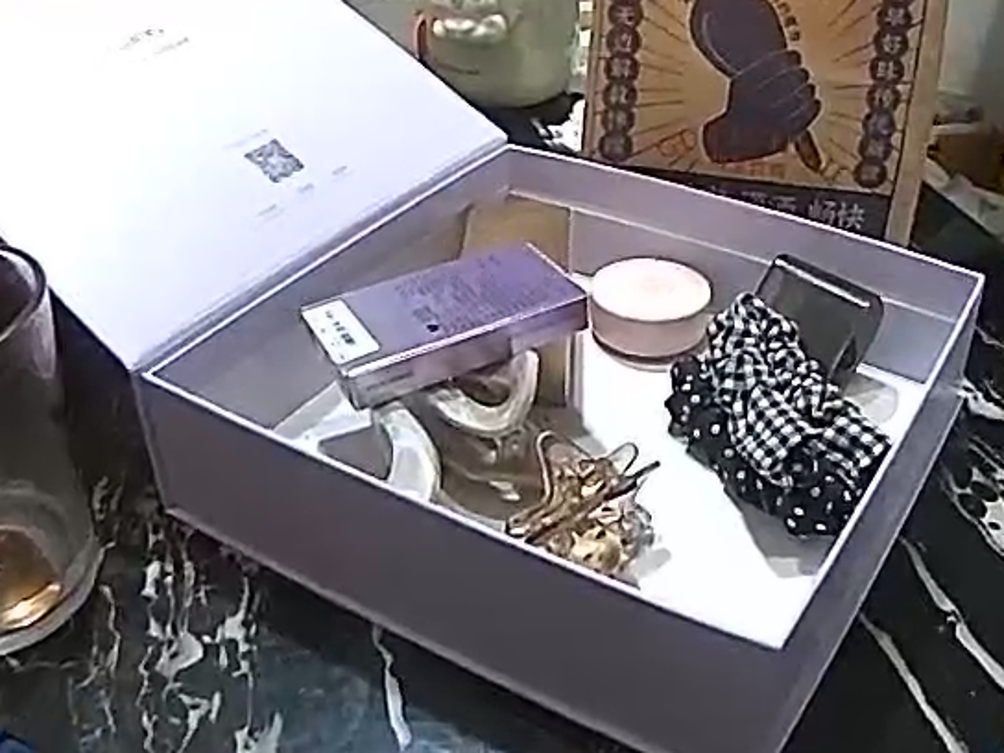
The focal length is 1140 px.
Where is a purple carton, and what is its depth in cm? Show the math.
Pixel: (445, 318)
Opposite edges: (331, 363), (571, 276)
Apparent size = sqrt((571 - 331)^2 + (363 - 276)^2) = 255 px
True size: about 9.0 cm
Depth = focal length * true size / apparent size = 1140 * 9.0 / 255 = 40.2 cm
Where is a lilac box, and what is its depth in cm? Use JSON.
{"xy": [510, 622], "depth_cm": 30.6}
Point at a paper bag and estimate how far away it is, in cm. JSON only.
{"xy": [768, 13], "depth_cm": 44.4}
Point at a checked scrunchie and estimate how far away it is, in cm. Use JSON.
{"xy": [777, 419], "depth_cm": 35.3}
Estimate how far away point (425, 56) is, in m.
0.672
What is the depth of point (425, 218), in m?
0.459
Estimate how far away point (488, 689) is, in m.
0.323
